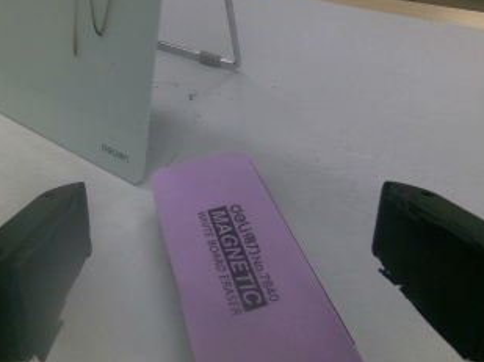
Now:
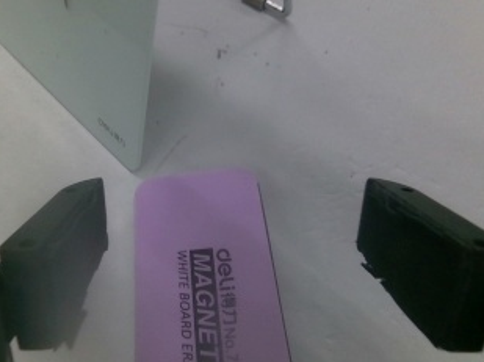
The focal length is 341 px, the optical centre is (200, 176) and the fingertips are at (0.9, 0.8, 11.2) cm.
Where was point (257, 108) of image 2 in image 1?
[231, 128]
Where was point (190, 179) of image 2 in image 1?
[194, 165]
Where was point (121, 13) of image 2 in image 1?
[127, 47]
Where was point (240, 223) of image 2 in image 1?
[243, 187]
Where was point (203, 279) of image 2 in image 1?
[224, 228]
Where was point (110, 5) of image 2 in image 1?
[118, 44]
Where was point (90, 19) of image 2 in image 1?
[97, 60]
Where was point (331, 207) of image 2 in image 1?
[308, 184]
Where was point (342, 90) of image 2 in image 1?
[292, 107]
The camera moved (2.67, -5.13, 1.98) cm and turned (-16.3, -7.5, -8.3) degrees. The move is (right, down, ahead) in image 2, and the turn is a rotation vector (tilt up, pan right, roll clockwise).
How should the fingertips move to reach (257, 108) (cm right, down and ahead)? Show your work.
In image 1: (231, 128)
Lens distortion: small
With the camera's turn undone = (231, 128) rotated by (16.3, 7.5, 8.3) degrees = (297, 29)
Disparity in y = 29 - 108 = -79 px
Pixels from centre = 29 - 176 = -147 px
Depth = (focal length * move down - pixels from centre * move ahead) / disparity = (341 * (-5.13) - (-147) * 1.98) / (-79) = (-1749.33 - (-291.06)) / (-79) = -1458.27 / (-79) = 18.5 cm
Right of the camera = (x - centre x) * depth / focal length = (257 - 200) * 18.5 / 341 = 3.1 cm
Down from the camera = (y - centre y) * depth / focal length = (108 - 176) * 18.5 / 341 = -3.7 cm
Offset = (right, down, depth) - fingertips = (3.1, -3.7, 18.5) - (0.9, 0.8, 11.2) = (2.2, -4.5, 7.3) cm
Between the fingers? no
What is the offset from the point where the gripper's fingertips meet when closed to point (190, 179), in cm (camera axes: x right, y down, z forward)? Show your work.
In image 1: (194, 165)
Lens distortion: small
With the camera's turn undone = (194, 165) rotated by (16.3, 7.5, 8.3) degrees = (249, 67)
Disparity in y = 67 - 179 = -112 px
Pixels from centre = 67 - 176 = -109 px
Depth = (focal length * move down - pixels from centre * move ahead) / disparity = (341 * (-5.13) - (-109) * 1.98) / (-112) = (-1749.33 - (-215.82)) / (-112) = -1533.51 / (-112) = 13.7 cm
Right of the camera = (x - centre x) * depth / focal length = (190 - 200) * 13.7 / 341 = -0.4 cm
Down from the camera = (y - centre y) * depth / focal length = (179 - 176) * 13.7 / 341 = 0.1 cm
Offset = (right, down, depth) - fingertips = (-0.4, 0.1, 13.7) - (0.9, 0.8, 11.2) = (-1.3, -0.7, 2.5) cm
Between the fingers? no
